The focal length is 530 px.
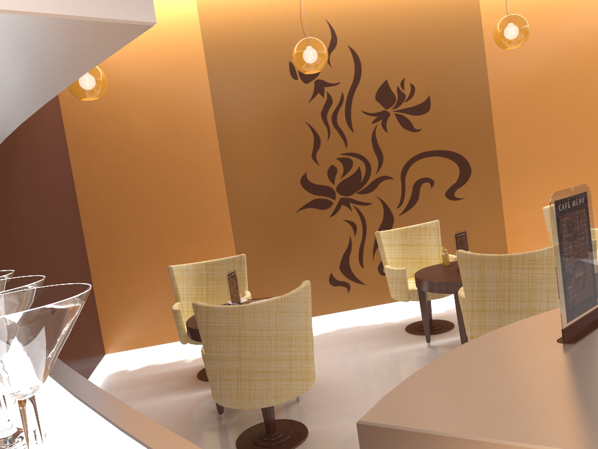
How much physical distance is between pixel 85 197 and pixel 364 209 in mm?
2969

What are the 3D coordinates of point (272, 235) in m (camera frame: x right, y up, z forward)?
(-0.29, -0.12, 5.78)

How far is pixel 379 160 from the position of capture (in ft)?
19.3

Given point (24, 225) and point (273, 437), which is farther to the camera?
point (24, 225)

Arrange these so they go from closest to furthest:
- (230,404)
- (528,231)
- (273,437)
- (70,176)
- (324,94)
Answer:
(230,404), (273,437), (70,176), (324,94), (528,231)

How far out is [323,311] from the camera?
5.91 metres

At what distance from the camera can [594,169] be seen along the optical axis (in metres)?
6.24

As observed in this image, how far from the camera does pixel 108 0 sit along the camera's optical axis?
419 millimetres

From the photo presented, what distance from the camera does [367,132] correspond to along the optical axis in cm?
584

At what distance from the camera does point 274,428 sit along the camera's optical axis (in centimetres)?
345

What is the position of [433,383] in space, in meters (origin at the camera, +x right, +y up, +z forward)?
(0.33, -0.40, 1.32)

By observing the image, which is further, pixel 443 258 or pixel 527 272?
pixel 443 258

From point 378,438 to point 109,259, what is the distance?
4.91 metres

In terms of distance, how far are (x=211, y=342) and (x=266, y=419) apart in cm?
72

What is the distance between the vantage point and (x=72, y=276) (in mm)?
4918

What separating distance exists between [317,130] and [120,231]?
2.36 m

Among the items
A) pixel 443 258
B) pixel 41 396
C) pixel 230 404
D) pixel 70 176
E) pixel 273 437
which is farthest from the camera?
pixel 70 176

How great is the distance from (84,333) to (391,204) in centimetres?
343

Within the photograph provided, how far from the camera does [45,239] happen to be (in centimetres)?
430

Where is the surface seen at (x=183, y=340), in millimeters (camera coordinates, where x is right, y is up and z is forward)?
(-1013, -1016, 4663)

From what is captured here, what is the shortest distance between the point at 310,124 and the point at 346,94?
1.68 ft

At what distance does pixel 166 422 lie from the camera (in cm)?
395

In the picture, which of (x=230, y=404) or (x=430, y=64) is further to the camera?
(x=430, y=64)
